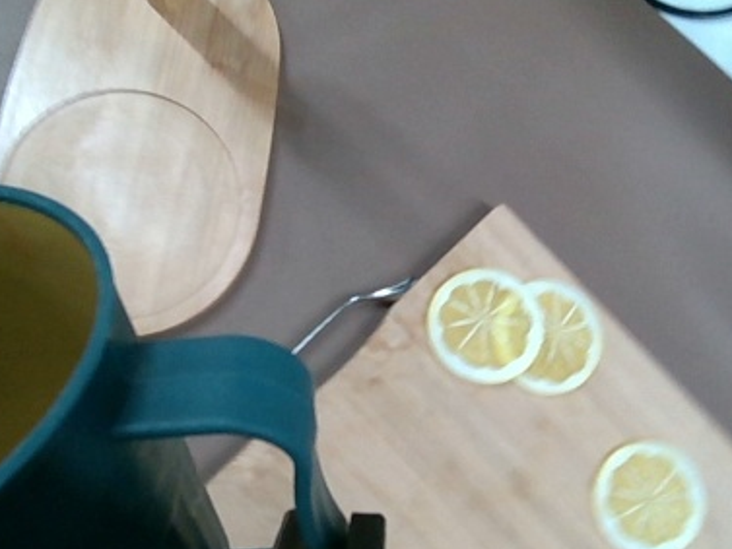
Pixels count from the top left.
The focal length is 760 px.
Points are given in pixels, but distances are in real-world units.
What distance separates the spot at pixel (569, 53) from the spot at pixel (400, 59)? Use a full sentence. distance from the spot at pixel (569, 53) to the spot at pixel (400, 59) is roughly 10.0 centimeters
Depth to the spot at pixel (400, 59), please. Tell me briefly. The spot at pixel (400, 59) sits 42.8 centimeters from the camera.
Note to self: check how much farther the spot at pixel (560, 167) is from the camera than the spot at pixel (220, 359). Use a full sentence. The spot at pixel (560, 167) sits deeper in the scene than the spot at pixel (220, 359), by 30.2 centimeters.
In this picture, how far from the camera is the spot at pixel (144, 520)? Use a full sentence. The distance between the lens and the spot at pixel (144, 520) is 12.3 centimeters.
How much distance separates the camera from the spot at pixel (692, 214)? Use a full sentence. From the lens, the spot at pixel (692, 214) is about 42.3 centimeters away.
